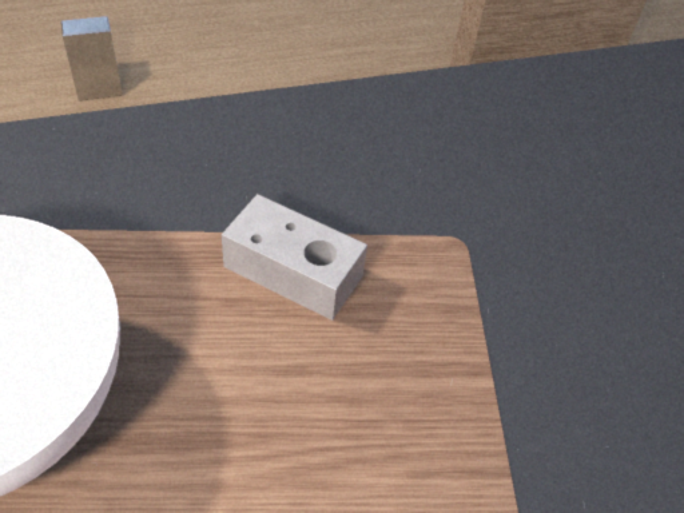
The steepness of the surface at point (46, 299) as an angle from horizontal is 49 deg.
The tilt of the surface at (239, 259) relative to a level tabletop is 90 deg.
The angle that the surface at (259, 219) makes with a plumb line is 90 deg.
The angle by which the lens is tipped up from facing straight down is 39 deg.
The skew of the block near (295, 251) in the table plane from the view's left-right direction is 28 deg.
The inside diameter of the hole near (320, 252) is 1 inch.
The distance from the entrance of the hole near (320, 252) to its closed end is 1 inch.
